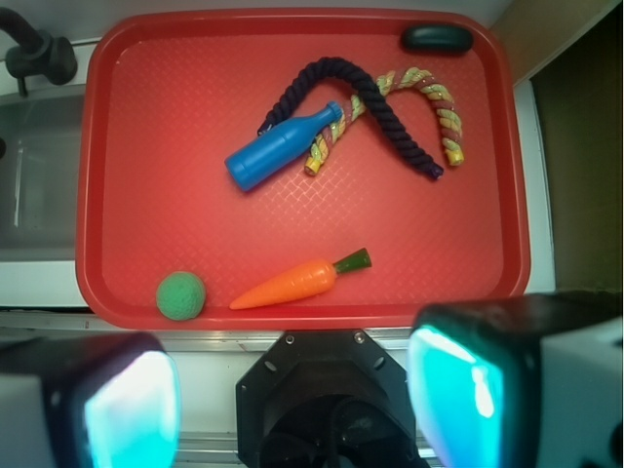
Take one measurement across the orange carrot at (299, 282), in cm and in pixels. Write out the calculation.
True span ≈ 12.2 cm
Edges: (230, 306), (369, 259)
Span in the image = sqrt((369 - 230)^2 + (306 - 259)^2) = 147 px
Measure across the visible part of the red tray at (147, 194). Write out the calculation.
True span ≈ 39.3 cm
Edges: (80, 169), (521, 169)
Span in the image = 521 - 80 = 441 px
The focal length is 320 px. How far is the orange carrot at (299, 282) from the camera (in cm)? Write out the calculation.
Distance = focal length * true span / span in the image = 320 * 12.2 / 147 = 26.6 cm
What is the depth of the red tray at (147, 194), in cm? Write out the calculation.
Distance = focal length * true span / span in the image = 320 * 39.3 / 441 = 28.5 cm
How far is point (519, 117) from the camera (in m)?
0.30
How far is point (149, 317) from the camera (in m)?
0.27
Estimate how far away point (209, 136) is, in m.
0.29
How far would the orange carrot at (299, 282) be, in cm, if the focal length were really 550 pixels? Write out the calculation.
Distance = focal length * true span / span in the image = 550 * 12.2 / 147 = 45.6 cm
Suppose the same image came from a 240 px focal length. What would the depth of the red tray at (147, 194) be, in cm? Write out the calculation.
Distance = focal length * true span / span in the image = 240 * 39.3 / 441 = 21.4 cm
